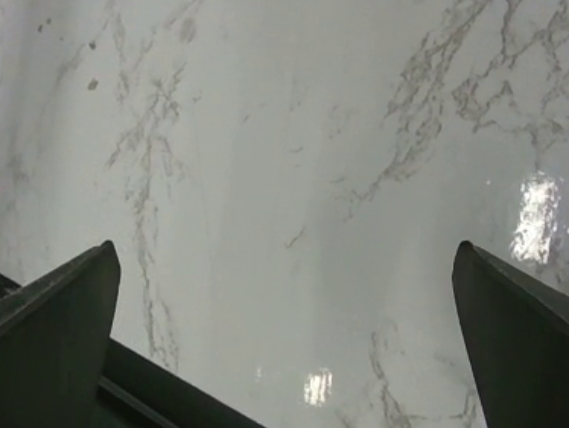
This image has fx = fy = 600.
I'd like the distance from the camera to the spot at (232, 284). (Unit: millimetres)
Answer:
267 millimetres.
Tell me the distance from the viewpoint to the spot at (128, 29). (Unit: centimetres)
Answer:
33.6 centimetres.
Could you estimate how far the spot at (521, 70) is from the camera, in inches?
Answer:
7.1 inches.
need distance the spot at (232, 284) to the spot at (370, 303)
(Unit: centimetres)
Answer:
7.4 centimetres.
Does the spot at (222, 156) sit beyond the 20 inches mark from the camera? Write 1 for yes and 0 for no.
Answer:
0
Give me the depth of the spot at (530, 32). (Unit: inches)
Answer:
7.0 inches.
